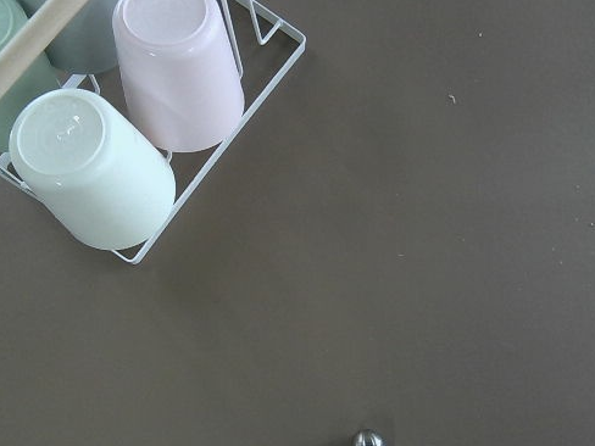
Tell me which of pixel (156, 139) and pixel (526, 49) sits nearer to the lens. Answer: Pixel (156, 139).
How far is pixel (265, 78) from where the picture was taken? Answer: 47cm.
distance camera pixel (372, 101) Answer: 47cm.
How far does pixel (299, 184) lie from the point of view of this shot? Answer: 45cm.
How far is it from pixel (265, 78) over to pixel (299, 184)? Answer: 9cm.
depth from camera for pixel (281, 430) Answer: 41cm.
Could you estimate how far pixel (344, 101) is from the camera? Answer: 47cm.
